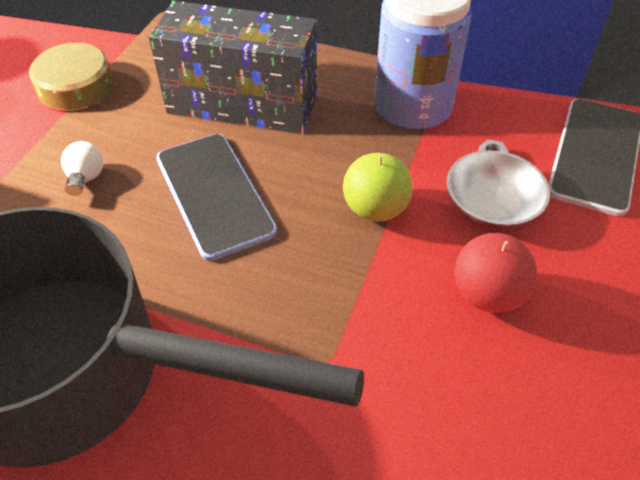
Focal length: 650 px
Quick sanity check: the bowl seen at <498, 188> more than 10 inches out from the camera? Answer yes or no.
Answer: Yes.
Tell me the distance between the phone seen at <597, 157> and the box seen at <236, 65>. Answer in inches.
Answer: 14.8 inches.
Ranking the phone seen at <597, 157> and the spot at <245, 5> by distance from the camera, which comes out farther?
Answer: The spot at <245, 5>.
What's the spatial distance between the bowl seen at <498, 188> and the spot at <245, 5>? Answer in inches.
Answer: 70.3 inches.
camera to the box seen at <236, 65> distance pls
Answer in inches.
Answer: 25.1 inches.
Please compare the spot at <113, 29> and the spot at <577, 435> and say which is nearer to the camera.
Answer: The spot at <577, 435>.
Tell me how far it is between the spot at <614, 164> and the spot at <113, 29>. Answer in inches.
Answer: 73.1 inches.
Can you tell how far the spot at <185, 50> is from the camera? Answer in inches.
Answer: 25.1 inches.
